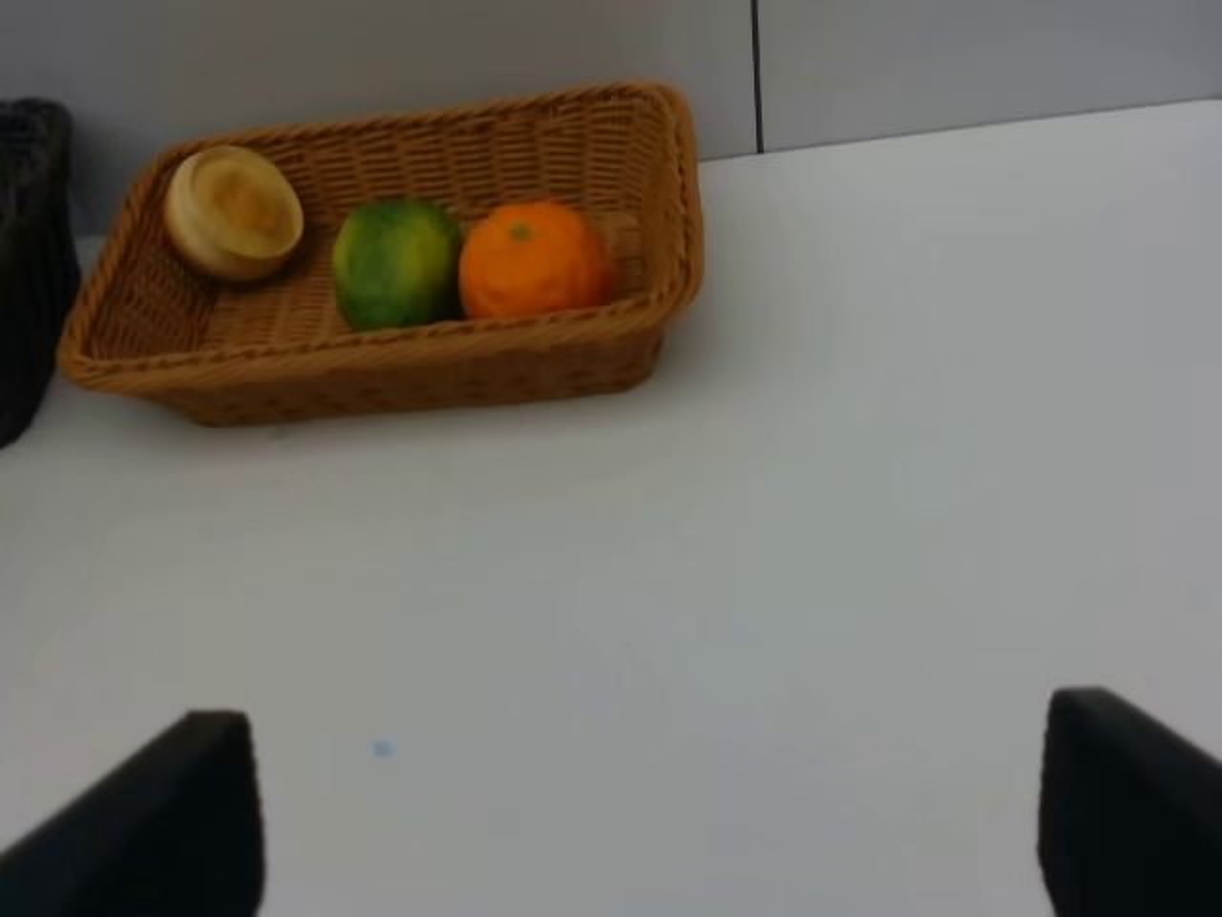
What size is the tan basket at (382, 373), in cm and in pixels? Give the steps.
True size ≈ 30.2 cm
Edge pixels: (79, 295), (702, 228)
Size in the image = √((702 - 79)² + (295 - 228)²) = 627 px
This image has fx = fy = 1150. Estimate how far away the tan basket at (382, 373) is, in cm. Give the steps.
Distance = focal length · true size / size in the image = 1150 · 30.2 / 627 = 55.4 cm
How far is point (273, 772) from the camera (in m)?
0.440
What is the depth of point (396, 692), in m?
0.457
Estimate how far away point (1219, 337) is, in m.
0.526
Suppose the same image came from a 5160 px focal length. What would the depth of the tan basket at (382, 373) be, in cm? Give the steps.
Distance = focal length · true size / size in the image = 5160 · 30.2 / 627 = 248.5 cm
